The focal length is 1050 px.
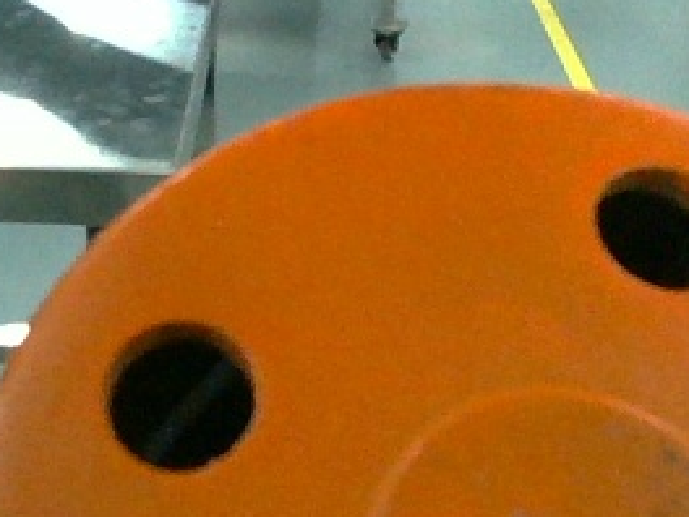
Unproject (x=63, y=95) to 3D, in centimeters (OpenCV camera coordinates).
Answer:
(-18.3, -10.6, 67.3)

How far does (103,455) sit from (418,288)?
0.084ft

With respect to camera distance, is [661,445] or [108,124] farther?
[108,124]

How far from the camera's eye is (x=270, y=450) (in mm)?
73

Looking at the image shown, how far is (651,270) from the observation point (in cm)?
9.3

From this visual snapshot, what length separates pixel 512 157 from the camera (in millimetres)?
85

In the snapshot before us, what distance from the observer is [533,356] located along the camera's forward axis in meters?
0.076

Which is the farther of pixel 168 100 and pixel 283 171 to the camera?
pixel 168 100

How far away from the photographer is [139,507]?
70 millimetres

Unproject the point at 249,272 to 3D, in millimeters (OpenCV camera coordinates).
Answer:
(-7, 1, 78)

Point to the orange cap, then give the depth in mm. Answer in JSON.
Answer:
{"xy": [499, 481], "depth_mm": 71}

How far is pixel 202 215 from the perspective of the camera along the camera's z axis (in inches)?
3.15

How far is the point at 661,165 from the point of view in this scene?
85 mm

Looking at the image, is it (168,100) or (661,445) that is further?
(168,100)

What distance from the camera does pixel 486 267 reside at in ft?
0.262

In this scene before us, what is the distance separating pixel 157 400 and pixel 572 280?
0.106ft
